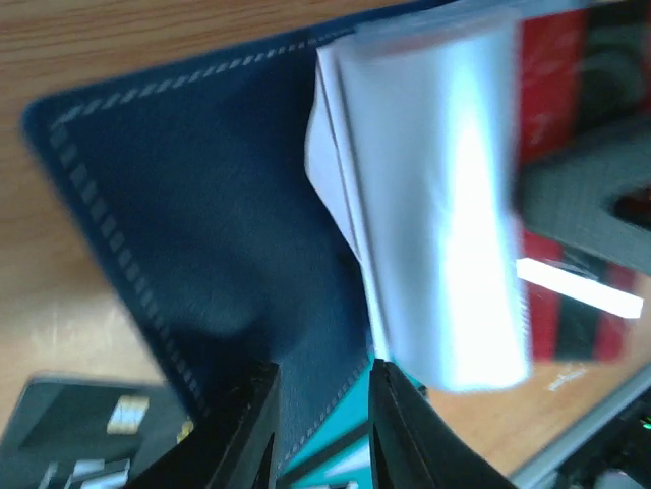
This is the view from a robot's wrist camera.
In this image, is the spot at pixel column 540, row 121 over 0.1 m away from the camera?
no
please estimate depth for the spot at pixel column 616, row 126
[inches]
2.9 in, roughly.
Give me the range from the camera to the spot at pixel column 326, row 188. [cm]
About 9.5 cm.
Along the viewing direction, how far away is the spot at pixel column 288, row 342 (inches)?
Its depth is about 4.3 in.
